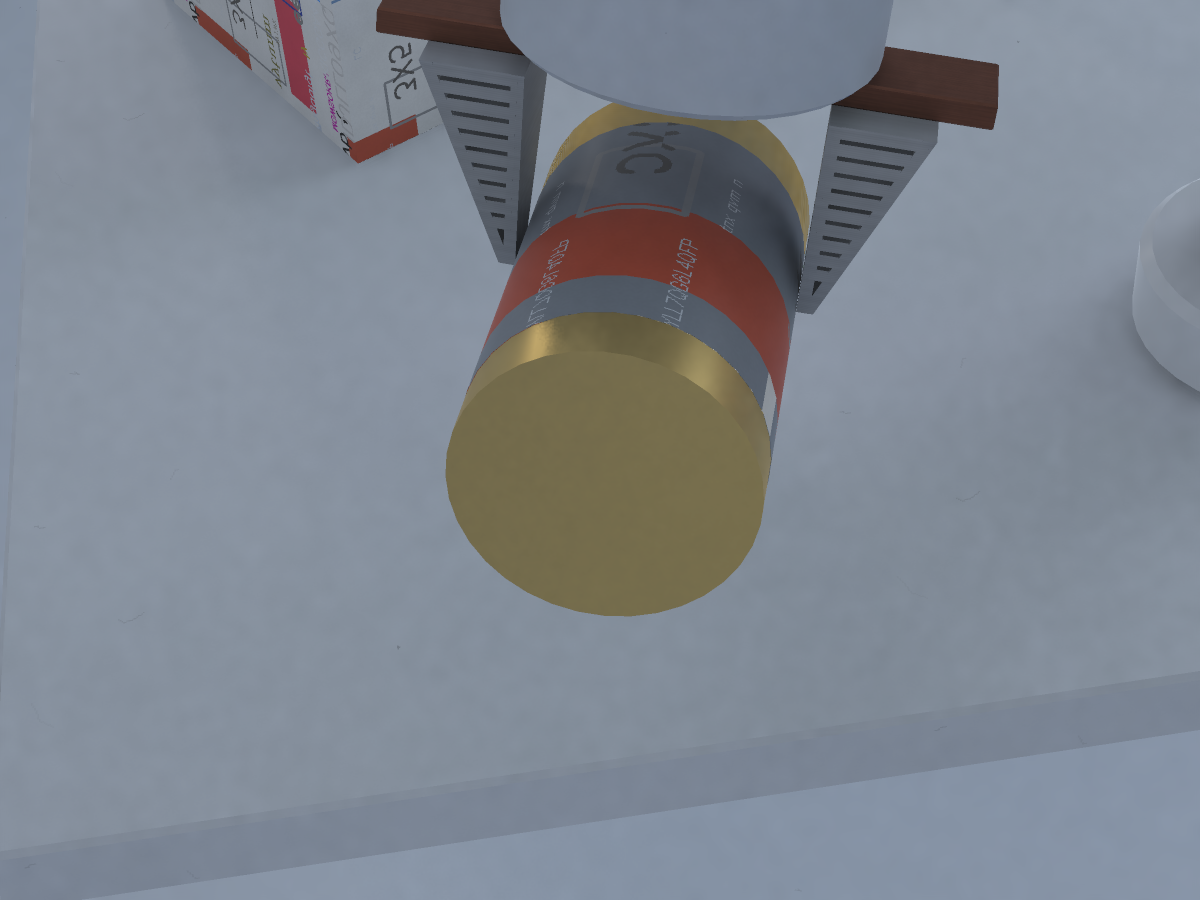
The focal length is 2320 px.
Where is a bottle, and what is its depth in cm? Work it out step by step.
Position in the image: (636, 365)
Edge pixels: (487, 336), (783, 384)
Span in pixels = sqrt((783 - 487)**2 + (384 - 336)**2) = 300 px
True span ~ 6.3 cm
Depth = focal length * true span / span in pixels = 2320 * 6.3 / 300 = 48.7 cm
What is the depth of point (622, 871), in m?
1.716
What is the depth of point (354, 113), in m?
0.934
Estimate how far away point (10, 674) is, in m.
0.765
